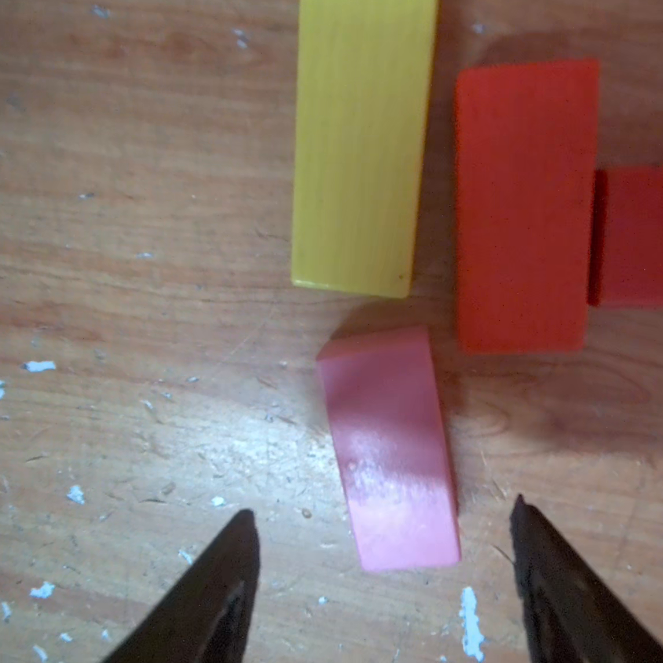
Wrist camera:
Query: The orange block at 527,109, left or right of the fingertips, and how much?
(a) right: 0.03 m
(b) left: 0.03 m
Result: (a)
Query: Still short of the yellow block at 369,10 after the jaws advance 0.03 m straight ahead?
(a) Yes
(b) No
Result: (a)
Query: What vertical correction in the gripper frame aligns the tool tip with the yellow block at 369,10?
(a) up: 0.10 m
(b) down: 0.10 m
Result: (a)
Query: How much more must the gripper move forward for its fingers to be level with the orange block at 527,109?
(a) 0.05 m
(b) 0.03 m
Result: (b)
